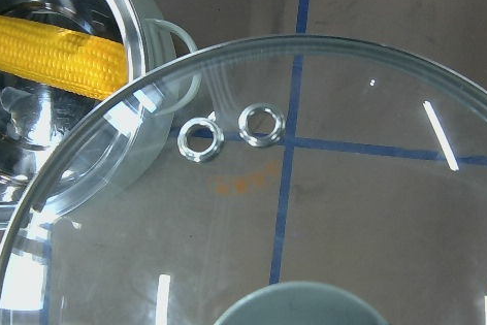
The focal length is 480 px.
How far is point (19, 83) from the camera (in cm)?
43.5
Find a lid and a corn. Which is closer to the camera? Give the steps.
Lid: at (342, 163), depth ≈ 46.3 cm
Corn: at (80, 63), depth ≈ 37.8 cm
Compare the depths: 37.8 < 46.3
Closer: corn
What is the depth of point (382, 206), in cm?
47.0
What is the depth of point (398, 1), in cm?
46.4
